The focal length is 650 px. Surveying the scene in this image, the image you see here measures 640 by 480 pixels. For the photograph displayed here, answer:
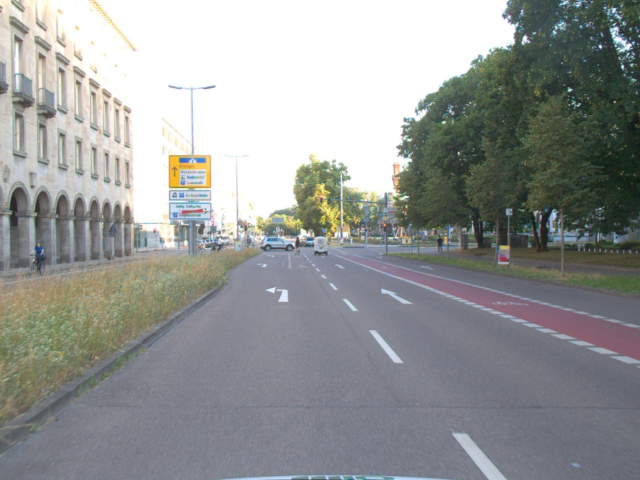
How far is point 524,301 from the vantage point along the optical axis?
54.5 ft

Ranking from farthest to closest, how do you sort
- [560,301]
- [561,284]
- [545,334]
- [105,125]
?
[105,125] > [561,284] > [560,301] > [545,334]

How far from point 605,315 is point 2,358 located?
38.2 feet

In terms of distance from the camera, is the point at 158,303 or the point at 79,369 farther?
the point at 158,303

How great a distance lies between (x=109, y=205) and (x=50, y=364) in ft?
175

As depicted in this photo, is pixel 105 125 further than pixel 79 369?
Yes

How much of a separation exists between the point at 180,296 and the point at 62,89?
38018mm

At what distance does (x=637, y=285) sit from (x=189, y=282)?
13605mm

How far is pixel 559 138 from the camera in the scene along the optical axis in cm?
2594

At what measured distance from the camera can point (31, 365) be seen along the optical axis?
5.93 metres

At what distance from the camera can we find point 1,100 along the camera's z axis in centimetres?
3529

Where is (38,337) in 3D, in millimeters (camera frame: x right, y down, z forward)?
(-2830, 933, 6443)

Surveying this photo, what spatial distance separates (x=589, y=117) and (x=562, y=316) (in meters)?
18.0

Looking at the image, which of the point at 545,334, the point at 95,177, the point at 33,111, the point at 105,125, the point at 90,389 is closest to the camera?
the point at 90,389

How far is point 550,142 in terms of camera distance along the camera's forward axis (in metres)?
25.3

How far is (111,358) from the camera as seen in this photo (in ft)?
24.2

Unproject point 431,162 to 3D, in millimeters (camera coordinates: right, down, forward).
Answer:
(8550, -5708, 49801)

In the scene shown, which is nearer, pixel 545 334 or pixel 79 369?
pixel 79 369

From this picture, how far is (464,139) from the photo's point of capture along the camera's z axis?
44.5 m

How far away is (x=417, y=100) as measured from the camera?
186 feet

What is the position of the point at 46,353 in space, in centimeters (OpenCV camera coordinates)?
(-248, 98, 581)

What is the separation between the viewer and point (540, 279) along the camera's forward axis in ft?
82.9

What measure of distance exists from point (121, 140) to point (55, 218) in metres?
18.6
